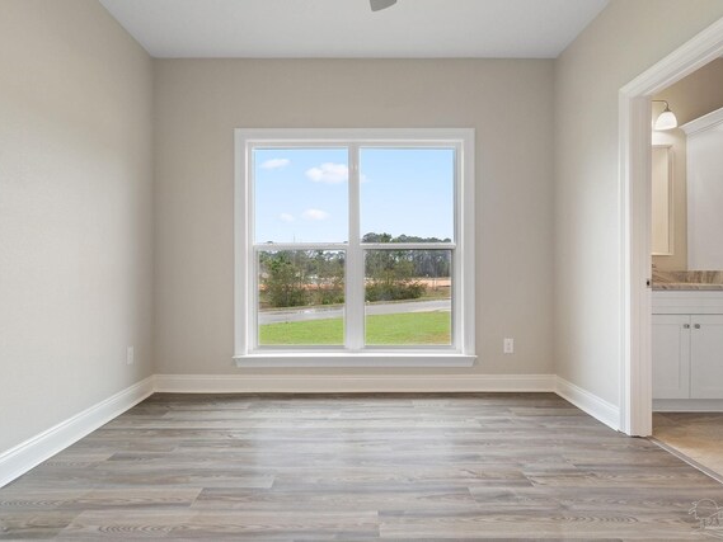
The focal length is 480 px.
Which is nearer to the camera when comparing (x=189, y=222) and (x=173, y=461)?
(x=173, y=461)

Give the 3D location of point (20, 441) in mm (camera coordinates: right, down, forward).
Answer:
(-1703, 851, 2363)

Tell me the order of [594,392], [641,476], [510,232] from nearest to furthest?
[641,476] < [594,392] < [510,232]

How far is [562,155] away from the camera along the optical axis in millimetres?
3835

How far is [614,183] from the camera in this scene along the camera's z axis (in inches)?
122

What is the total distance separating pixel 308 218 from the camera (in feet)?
13.3

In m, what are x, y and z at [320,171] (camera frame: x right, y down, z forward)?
(-0.35, -0.84, 4.05)

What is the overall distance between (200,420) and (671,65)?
3.48 metres

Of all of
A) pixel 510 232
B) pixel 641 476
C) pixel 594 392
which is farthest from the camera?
pixel 510 232

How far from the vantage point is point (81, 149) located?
2.88m

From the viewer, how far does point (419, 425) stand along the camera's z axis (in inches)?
122

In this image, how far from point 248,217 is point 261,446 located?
6.37 ft

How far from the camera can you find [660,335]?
3397 mm

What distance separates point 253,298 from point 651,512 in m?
3.02

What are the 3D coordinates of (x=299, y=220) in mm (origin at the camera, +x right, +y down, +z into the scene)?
(-529, -431, 4046)

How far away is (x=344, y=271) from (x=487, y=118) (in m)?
1.71

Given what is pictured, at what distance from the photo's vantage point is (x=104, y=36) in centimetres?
315

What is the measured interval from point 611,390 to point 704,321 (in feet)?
3.01

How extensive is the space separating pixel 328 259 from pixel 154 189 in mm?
1531

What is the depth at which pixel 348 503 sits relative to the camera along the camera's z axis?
6.80ft

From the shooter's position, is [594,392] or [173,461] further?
[594,392]

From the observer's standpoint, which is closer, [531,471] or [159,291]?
[531,471]

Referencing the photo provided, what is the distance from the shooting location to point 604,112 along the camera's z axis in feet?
10.6
